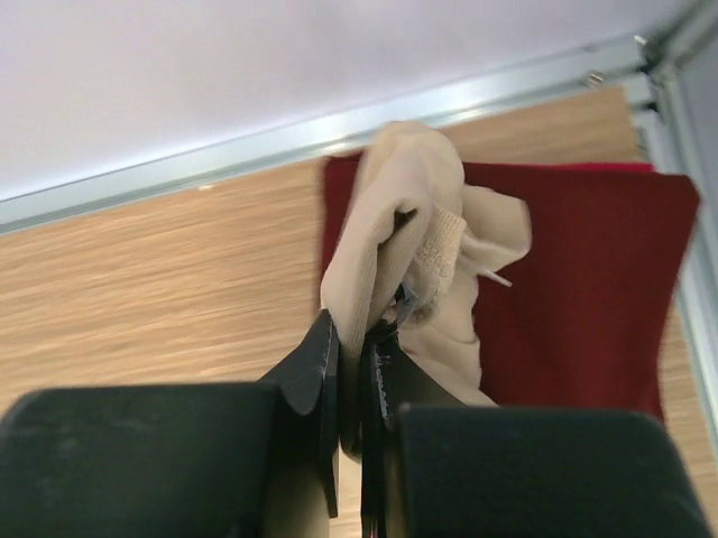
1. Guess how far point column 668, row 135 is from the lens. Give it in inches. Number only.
13.9
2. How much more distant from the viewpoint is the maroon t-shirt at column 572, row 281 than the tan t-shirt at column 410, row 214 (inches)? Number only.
5.6
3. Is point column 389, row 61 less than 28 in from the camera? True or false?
true
